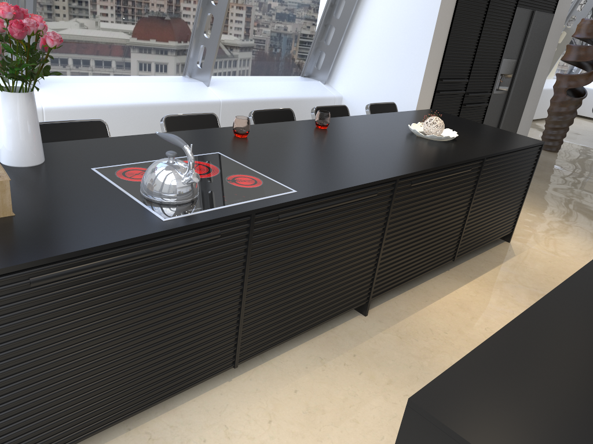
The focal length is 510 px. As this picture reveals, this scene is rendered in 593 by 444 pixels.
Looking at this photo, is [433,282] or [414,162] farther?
[433,282]

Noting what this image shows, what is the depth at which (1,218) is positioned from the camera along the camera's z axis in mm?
1611

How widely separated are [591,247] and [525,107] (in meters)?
3.08

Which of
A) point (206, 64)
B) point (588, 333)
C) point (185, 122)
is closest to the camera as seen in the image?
point (588, 333)

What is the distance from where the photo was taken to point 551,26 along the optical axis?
6.41 meters

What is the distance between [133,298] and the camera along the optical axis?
172 cm

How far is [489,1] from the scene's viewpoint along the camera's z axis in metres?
5.23

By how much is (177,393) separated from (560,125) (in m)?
7.08

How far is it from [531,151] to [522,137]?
18cm

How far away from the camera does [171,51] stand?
4671 millimetres

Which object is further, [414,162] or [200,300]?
[414,162]

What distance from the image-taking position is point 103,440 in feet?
6.33

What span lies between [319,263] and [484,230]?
1.84 m

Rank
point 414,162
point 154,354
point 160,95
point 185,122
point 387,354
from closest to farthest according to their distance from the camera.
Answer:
point 154,354
point 387,354
point 414,162
point 185,122
point 160,95

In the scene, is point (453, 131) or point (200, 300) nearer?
point (200, 300)

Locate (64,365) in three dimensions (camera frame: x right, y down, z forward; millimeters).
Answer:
(-734, 454, 1626)

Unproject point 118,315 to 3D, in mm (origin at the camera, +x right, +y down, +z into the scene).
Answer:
(-588, 309, 1696)

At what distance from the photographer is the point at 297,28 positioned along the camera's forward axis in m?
5.45

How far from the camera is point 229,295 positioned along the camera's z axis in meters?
2.05

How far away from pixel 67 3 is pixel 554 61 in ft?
29.2

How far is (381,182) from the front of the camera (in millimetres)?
2500

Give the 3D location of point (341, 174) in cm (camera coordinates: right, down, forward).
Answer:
(22, -23, 248)

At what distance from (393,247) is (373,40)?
3.21 metres
